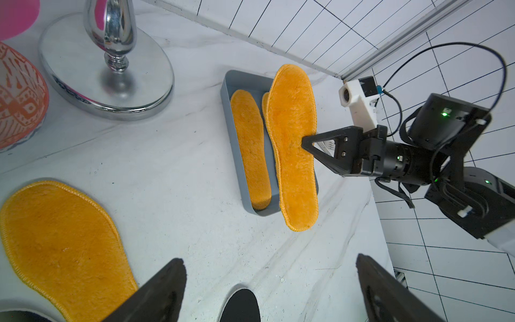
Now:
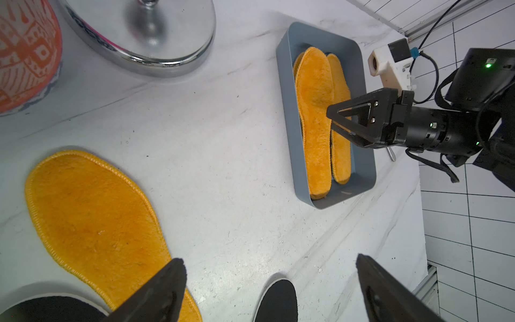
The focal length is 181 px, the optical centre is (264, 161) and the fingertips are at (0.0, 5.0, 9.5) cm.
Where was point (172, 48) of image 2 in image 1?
[138, 99]
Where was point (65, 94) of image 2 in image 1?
[44, 137]
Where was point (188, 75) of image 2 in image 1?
[151, 118]
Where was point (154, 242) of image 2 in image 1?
[115, 257]
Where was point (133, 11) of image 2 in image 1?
[106, 75]
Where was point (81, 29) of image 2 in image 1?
[63, 90]
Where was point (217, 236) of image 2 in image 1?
[177, 251]
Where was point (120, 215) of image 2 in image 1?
[84, 233]
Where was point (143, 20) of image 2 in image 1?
[114, 81]
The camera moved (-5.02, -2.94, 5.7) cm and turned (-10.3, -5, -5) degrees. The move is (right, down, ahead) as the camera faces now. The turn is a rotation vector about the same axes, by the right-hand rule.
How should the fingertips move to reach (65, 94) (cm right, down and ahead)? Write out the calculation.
Match in image 1: (44, 137)
Lens distortion: small
Corrected for the turn = (44, 137) rotated by (10.3, 5, 5) degrees = (74, 89)
Parallax in x = 74 − 65 = 9 px, too small to triangulate
Estimated depth ≈ 16.4 cm
Right of the camera ≈ -18.1 cm
Down from the camera ≈ -5.7 cm
From the fingertips = (right, down, depth) − fingertips = (-18.1, -5.7, 16.4) − (0.0, 5.0, 9.5) = (-18.1, -10.7, 6.9) cm
Between the fingers? no
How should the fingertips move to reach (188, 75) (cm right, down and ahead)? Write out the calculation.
Match in image 1: (151, 118)
Lens distortion: small
Corrected for the turn = (151, 118) rotated by (10.3, 5, 5) degrees = (171, 75)
Parallax in x = 171 − 188 = -17 px
Pixels from centre = 171 − 264 = -93 px
Depth = (focal length × move right − pixels from centre × move ahead) ÷ parallax = (181 × (-5.02) − (-93) × 5.7) ÷ (-17) = (-908.62 − (-530.1)) ÷ (-17) = -378.52 ÷ (-17) = 22.3 cm
Right of the camera ≈ -9.4 cm
Down from the camera ≈ -10.0 cm
From the fingertips = (right, down, depth) − fingertips = (-9.4, -10.0, 22.3) − (0.0, 5.0, 9.5) = (-9.4, -15.0, 12.8) cm
Between the fingers? no
